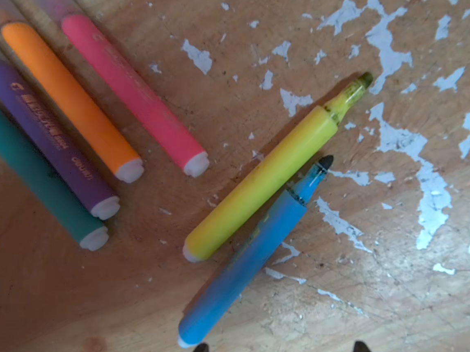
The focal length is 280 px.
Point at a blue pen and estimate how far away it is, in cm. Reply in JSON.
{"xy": [286, 212], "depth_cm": 13.5}
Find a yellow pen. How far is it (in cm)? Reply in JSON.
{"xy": [316, 129], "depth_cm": 12.9}
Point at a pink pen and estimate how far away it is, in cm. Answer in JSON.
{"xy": [108, 62], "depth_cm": 14.0}
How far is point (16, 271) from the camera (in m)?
0.176
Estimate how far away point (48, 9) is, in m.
0.152
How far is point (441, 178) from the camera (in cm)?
13.5
